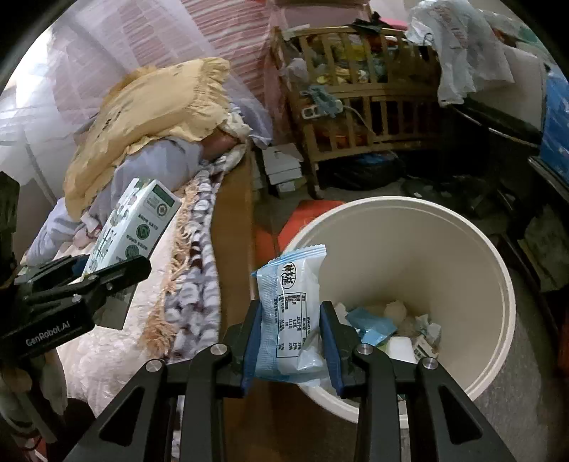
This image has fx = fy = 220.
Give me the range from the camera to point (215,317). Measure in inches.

approximately 7.8 in

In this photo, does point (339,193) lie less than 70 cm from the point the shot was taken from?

no

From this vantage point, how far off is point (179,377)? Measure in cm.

approximately 6.5 cm

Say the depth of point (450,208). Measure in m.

approximately 0.777 m

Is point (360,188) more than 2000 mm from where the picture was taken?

no

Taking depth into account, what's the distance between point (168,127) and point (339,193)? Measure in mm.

approximately 864 mm

